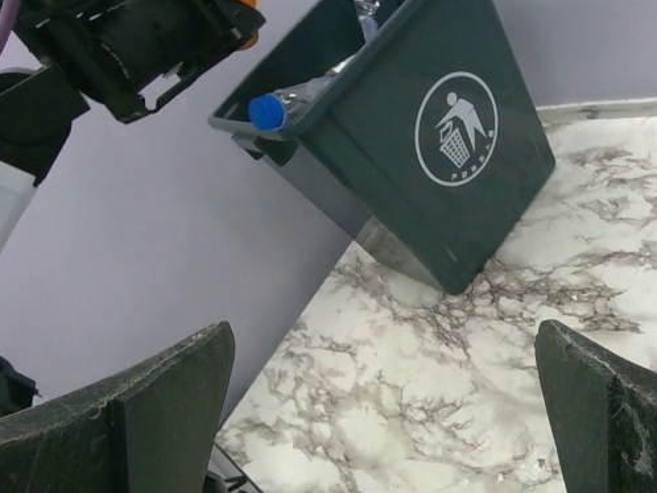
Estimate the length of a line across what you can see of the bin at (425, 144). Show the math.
Physical size ≈ 40.5 cm
Edge pixels: (312, 12), (536, 194)
Apparent size = sqrt((536 - 312)^2 + (194 - 12)^2) = 289 px
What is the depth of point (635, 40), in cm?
68.3
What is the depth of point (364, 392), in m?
0.710
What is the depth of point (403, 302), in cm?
77.5
